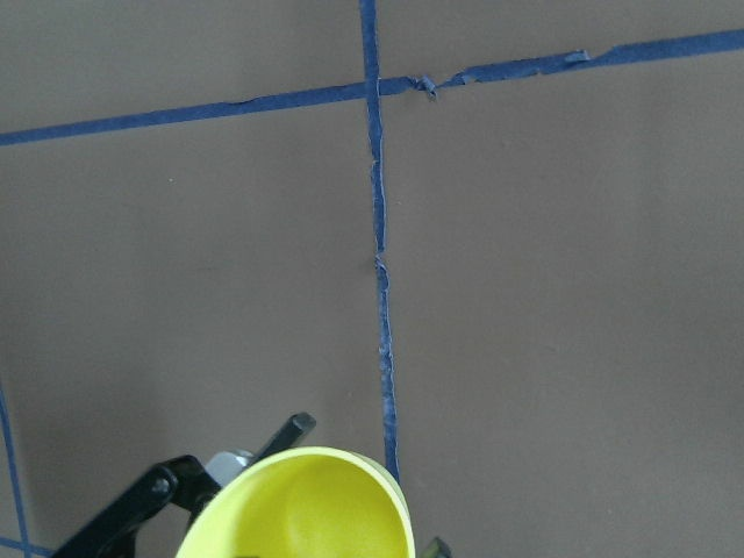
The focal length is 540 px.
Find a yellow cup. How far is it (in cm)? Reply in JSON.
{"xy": [308, 502], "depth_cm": 21.3}
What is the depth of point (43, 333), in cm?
47.8
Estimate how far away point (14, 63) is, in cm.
44.1
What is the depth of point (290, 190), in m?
0.37
